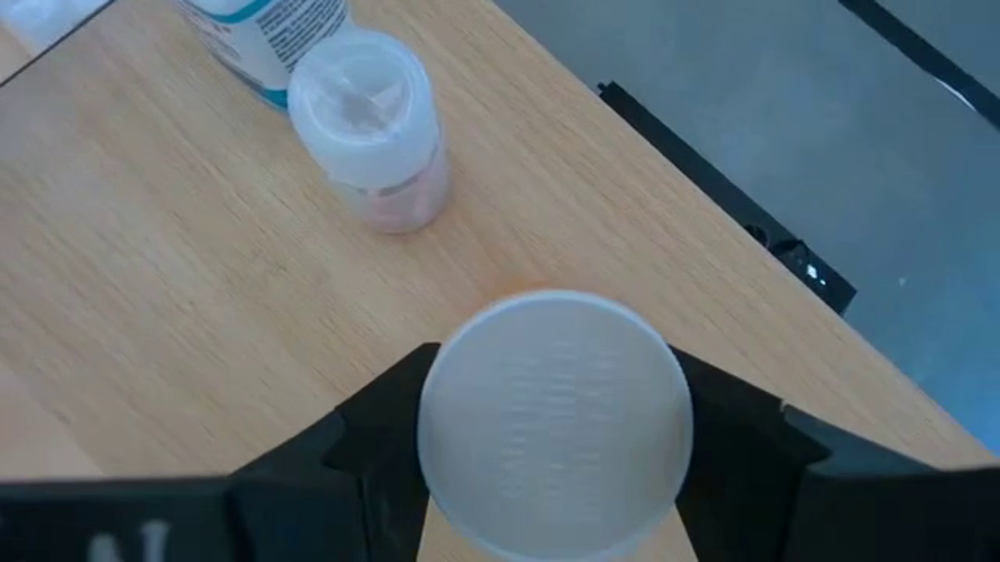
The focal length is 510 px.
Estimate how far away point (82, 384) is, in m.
0.153
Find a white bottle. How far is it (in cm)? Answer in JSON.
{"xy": [258, 33], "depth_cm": 13.0}
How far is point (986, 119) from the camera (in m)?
1.266
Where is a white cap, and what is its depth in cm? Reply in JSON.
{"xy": [363, 114], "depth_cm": 10.4}
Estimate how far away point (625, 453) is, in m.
0.081
